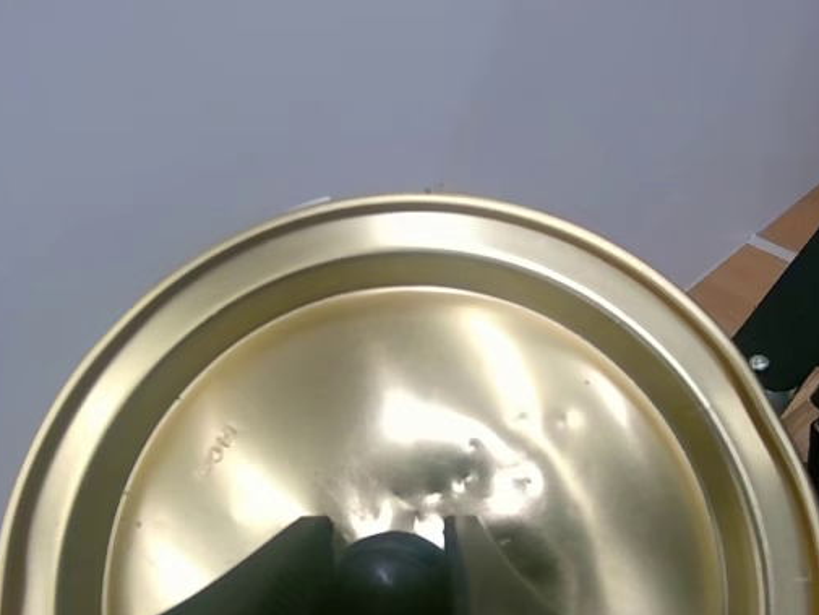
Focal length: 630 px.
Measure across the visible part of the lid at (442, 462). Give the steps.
Physical size ≈ 16.3 cm
Edge pixels: (49, 416), (814, 507)
Size in the image = √((814 − 49)² + (507 − 416)²) = 770 px
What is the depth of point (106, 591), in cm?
14.4
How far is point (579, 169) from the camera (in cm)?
43.4
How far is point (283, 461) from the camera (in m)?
0.146
